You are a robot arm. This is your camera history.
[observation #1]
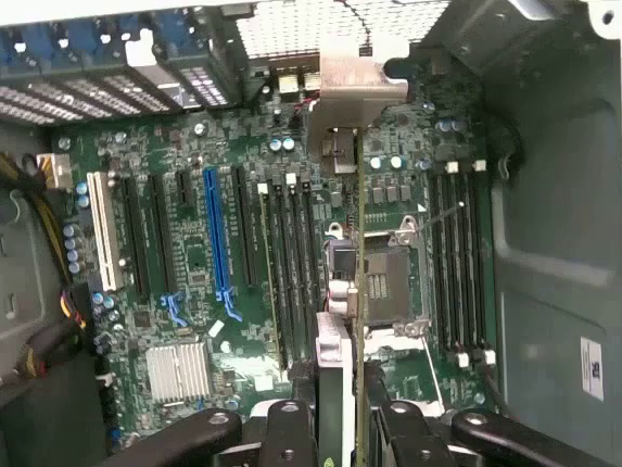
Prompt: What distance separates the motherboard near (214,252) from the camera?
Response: About 315mm

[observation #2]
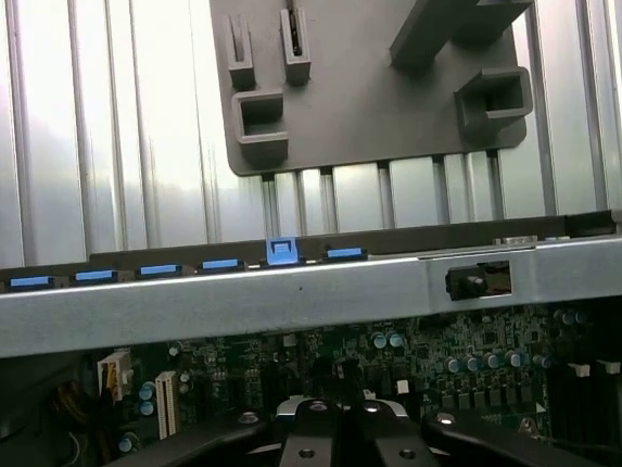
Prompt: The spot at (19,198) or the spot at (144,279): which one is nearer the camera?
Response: The spot at (144,279)

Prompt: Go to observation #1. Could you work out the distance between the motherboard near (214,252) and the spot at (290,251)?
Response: About 56mm

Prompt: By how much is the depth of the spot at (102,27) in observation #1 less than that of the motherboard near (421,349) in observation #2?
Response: 72mm

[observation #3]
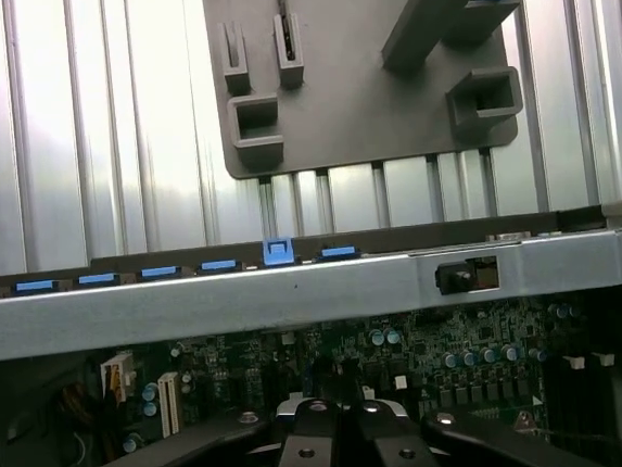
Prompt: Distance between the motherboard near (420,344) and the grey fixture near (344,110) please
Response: About 168mm

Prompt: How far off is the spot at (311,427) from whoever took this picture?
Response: About 97mm

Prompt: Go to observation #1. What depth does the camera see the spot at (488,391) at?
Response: About 333mm

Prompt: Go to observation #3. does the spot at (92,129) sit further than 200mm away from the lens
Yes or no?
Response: Yes

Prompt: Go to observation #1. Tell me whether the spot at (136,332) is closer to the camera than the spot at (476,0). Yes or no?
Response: No

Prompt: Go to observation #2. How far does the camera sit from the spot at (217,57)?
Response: About 298mm

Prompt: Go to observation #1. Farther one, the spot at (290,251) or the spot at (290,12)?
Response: The spot at (290,251)

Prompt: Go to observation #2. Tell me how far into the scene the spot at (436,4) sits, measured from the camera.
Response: About 228mm

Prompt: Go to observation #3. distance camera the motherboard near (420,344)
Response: About 278mm

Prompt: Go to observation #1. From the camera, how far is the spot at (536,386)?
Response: About 281mm

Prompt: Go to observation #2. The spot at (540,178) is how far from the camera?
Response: About 309mm

